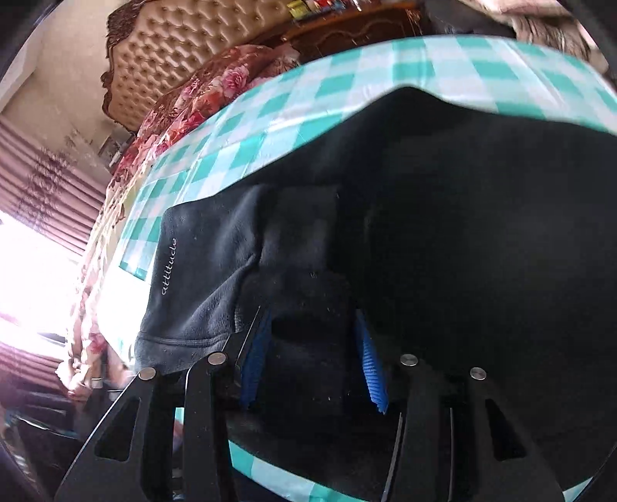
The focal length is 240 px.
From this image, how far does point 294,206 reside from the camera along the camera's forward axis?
0.511ft

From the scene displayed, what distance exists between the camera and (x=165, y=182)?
18.77 inches

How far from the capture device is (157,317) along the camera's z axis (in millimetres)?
198

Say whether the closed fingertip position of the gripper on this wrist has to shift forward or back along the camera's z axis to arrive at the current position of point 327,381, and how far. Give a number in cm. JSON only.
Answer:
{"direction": "back", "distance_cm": 2.5}

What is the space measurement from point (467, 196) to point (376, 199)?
6.1cm

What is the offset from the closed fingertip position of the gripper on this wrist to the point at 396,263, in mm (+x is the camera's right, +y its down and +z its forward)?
(49, -31, 2)

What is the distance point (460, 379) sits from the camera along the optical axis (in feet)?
0.205

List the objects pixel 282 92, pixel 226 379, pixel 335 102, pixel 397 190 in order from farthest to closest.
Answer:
pixel 282 92 → pixel 335 102 → pixel 397 190 → pixel 226 379

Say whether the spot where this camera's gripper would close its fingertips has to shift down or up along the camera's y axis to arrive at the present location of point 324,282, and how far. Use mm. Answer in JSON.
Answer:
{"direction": "up", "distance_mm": 21}

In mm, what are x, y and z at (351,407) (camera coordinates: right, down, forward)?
(20, 75, 97)

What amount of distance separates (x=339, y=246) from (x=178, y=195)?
0.387 m

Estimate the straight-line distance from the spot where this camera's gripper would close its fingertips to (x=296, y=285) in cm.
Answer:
2.1

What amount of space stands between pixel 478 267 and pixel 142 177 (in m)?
0.974

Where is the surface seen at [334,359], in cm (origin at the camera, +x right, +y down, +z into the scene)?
(1.2, 5.2, 10.8)

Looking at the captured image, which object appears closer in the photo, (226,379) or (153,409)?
(153,409)

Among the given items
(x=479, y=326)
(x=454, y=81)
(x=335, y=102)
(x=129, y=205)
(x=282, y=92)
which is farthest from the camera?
(x=129, y=205)

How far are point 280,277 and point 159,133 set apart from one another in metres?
1.357

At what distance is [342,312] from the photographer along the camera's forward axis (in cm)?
11.8

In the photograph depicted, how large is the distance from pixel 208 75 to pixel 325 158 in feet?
3.985

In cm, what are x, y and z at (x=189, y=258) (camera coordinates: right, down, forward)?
(-11.7, 0.4, 20.7)

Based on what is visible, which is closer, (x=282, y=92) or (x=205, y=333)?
(x=205, y=333)

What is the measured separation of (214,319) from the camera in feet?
0.497

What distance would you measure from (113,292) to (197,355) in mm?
476

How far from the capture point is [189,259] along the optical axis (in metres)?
0.207

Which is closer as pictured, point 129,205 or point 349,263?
point 349,263

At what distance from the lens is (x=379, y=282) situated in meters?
0.133

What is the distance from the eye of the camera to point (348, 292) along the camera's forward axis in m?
0.122
